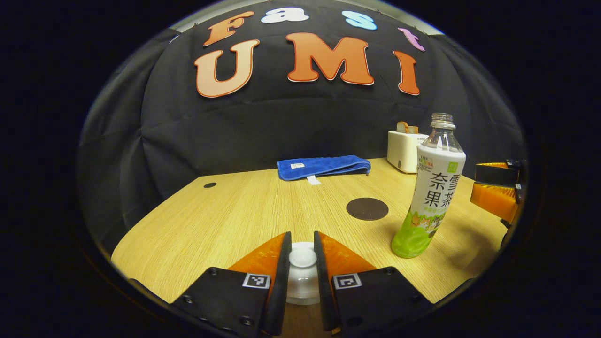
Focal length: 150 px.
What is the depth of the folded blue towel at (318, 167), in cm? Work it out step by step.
Real span ≈ 36.6 cm
Opposite edges: (278, 171), (369, 163)
Apparent span = sqrt((369 - 278)^2 + (171 - 163)^2) = 91 px
Distance from the camera = focal length * real span / apparent span = 150 * 36.6 / 91 = 60.3 cm
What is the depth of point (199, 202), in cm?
39.6
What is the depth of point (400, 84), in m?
0.458
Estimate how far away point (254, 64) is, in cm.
44.7
